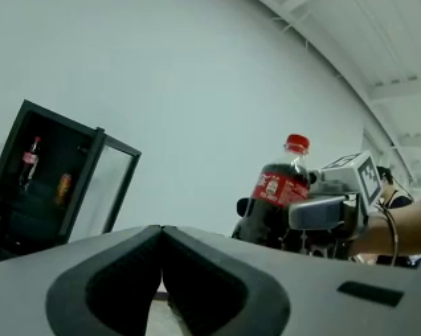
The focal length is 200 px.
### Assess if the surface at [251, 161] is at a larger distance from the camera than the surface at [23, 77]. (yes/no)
yes

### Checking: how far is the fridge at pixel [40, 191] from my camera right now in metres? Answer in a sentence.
The fridge at pixel [40, 191] sits about 0.801 meters away.

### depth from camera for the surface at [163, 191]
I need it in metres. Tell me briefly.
1.330 meters or so.

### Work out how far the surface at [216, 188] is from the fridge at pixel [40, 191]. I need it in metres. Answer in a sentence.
It's about 1.156 meters.

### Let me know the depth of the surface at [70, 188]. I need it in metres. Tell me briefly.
Maybe 0.854 meters.

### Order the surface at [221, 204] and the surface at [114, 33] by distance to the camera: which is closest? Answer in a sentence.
The surface at [114, 33] is nearer the lens.

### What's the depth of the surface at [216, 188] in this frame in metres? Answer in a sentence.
I'd say 1.525 meters.

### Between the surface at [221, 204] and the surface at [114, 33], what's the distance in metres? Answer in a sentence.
The distance is about 1.450 meters.

